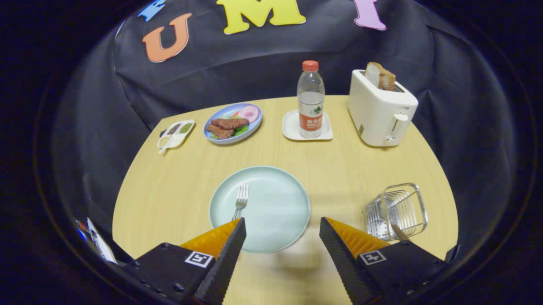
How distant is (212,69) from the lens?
59.6cm

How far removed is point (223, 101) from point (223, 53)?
29.6 cm

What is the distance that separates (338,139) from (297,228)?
28.5 cm

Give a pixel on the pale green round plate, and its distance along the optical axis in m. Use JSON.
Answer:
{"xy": [260, 209], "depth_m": 0.298}

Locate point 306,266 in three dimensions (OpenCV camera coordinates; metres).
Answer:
(0.058, 0.235, 0.198)

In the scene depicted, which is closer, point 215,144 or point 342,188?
point 342,188

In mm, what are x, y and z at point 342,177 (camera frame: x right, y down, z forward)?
(157, 64, 318)

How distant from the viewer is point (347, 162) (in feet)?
1.116

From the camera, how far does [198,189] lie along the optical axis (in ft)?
1.197

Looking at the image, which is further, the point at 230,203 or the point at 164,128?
the point at 164,128

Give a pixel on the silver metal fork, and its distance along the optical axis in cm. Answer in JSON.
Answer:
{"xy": [240, 201], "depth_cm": 31.6}

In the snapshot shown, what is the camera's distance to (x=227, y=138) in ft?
1.446

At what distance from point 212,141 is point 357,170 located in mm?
409

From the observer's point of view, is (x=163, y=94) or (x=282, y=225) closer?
(x=282, y=225)

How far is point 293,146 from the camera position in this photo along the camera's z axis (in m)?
0.409

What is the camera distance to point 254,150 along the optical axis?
1.401 ft

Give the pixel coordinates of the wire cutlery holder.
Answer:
(397,211)

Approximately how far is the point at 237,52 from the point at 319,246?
804 millimetres

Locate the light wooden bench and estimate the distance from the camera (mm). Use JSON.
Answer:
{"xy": [173, 189], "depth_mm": 375}

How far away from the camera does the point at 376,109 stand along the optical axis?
0.265m

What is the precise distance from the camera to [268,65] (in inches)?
23.02
